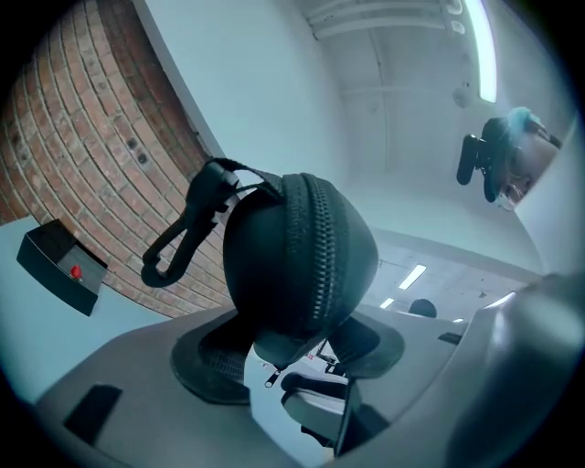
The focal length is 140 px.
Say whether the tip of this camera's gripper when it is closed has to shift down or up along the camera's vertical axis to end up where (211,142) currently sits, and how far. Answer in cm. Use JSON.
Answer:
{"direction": "up", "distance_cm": 40.8}

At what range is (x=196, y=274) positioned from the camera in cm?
58.6

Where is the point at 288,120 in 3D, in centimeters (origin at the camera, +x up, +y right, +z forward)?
(66.6, -0.9, 67.7)

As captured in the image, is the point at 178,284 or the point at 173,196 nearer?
the point at 173,196

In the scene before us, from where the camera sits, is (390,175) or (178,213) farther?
(390,175)

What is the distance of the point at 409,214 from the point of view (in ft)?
3.76

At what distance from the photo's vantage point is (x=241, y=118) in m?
0.47

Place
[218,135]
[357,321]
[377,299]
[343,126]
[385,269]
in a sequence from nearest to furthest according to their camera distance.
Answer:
[357,321] → [218,135] → [343,126] → [385,269] → [377,299]

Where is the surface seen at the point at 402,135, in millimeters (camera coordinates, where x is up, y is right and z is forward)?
(1276, 1467, 1272)

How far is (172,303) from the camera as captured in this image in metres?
0.49

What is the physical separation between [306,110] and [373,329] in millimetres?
1184

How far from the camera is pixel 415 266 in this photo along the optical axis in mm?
2003

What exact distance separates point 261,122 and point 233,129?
0.571ft

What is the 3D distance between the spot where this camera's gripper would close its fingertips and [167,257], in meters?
0.63

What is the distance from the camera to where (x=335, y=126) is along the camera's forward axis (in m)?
1.19

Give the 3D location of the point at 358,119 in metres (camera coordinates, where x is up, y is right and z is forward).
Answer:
(1.491, 0.896, 1.383)

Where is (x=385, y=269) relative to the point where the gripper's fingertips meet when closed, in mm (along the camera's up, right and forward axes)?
(-700, 1991, 2407)

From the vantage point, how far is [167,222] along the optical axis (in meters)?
0.45

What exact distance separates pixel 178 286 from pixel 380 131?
247.0cm

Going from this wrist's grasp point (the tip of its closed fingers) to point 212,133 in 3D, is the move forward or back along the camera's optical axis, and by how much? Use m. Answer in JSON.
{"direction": "forward", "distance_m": 0.289}

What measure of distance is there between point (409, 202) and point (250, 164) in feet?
5.38

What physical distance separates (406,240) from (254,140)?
147.4cm

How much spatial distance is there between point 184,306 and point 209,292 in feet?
0.50

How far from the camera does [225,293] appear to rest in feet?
2.43

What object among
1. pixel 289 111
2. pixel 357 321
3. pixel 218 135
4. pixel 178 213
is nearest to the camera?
pixel 357 321

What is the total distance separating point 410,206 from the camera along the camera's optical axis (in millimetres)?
1193

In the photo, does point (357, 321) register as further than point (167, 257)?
No
